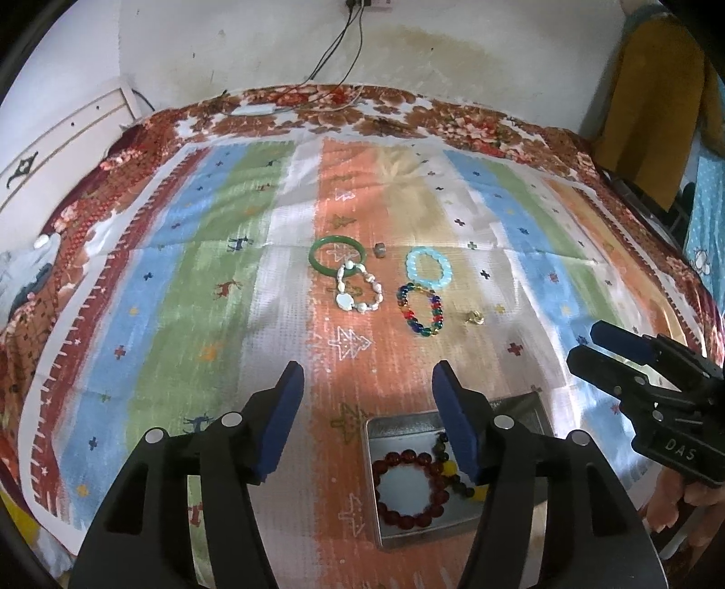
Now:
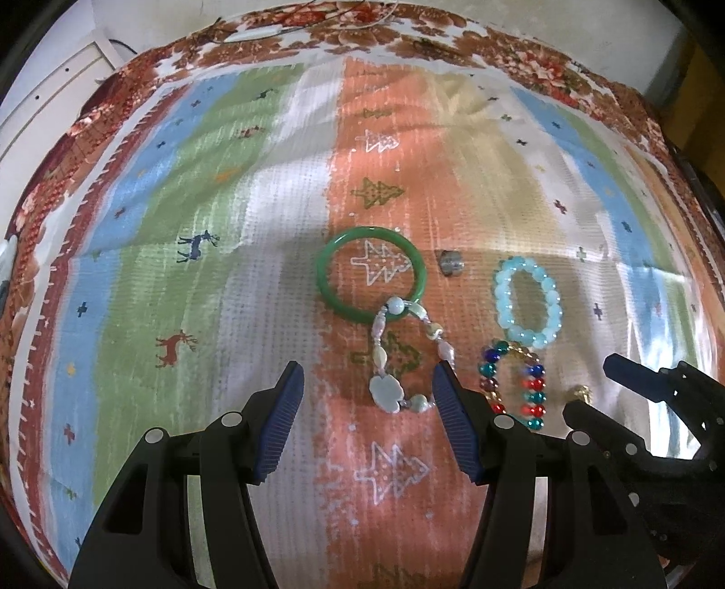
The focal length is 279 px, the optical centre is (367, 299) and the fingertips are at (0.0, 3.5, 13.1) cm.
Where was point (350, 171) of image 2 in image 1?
[326, 211]
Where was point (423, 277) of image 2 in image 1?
[365, 258]
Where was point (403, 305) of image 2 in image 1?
[353, 264]
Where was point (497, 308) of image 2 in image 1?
[407, 270]
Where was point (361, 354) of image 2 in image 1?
[331, 288]
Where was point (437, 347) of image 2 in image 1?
[372, 285]
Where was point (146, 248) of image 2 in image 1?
[205, 242]
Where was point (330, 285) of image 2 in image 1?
[316, 261]
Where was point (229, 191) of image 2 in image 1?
[258, 218]
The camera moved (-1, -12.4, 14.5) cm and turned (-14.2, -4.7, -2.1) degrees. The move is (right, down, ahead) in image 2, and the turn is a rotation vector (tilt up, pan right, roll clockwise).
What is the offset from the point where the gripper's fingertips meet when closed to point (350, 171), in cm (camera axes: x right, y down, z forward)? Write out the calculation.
In image 1: (326, 211)
Lens distortion: small
With the camera's turn undone = (326, 211) rotated by (14.2, 4.7, 2.1) degrees = (351, 127)
Parallax in y = 127 - 171 = -44 px
Pixels from centre = 127 - 299 = -172 px
Depth = (focal length * move down - pixels from centre * move ahead) / parallax = (279 * (-12.4) - (-172) * 14.5) / (-44) = (-3459.6 - (-2494)) / (-44) = -965.6 / (-44) = 21.9 cm
Right of the camera ≈ -1.4 cm
Down from the camera ≈ -10.9 cm
Offset = (right, down, depth) - fingertips = (-1.4, -10.9, 21.9) - (0.0, 3.5, 13.1) = (-1.4, -14.4, 8.8) cm
Is that point where the fingertips would close? no
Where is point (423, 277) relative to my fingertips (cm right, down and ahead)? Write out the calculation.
In image 1: (365, 258)
Lens distortion: small
With the camera's turn undone = (365, 258) rotated by (14.2, 4.7, 2.1) degrees = (392, 183)
Parallax in y = 183 - 277 = -94 px
Pixels from centre = 183 - 299 = -116 px
Depth = (focal length * move down - pixels from centre * move ahead) / parallax = (279 * (-12.4) - (-116) * 14.5) / (-94) = (-3459.6 - (-1682)) / (-94) = -1777.6 / (-94) = 18.9 cm
Right of the camera = (x - centre x) * depth / focal length = (423 - 367) * 18.9 / 279 = 3.8 cm
Down from the camera = (y - centre y) * depth / focal length = (277 - 299) * 18.9 / 279 = -1.5 cm
Offset = (right, down, depth) - fingertips = (3.8, -1.5, 18.9) - (0.0, 3.5, 13.1) = (3.8, -5.0, 5.8) cm
Is that point where the fingertips would close? no
